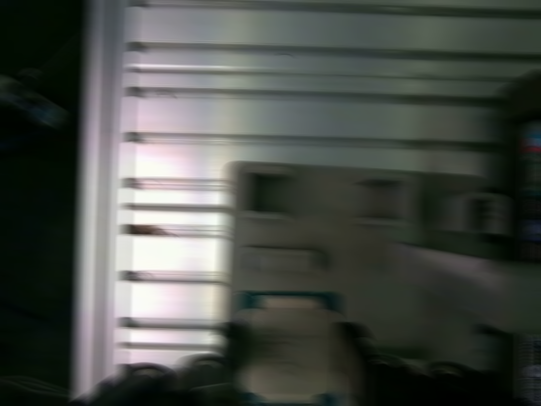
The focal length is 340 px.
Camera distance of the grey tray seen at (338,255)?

About 28.0 centimetres.

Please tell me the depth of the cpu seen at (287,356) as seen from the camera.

About 14.4 centimetres.

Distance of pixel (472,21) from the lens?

About 29.1 centimetres.

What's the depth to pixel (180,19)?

About 29.0 centimetres.

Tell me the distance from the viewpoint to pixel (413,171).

About 28.3 centimetres.

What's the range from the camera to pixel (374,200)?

About 28.1 centimetres.

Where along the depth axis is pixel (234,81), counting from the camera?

About 28.9 centimetres.

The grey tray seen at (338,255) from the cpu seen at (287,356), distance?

About 14.6 centimetres.

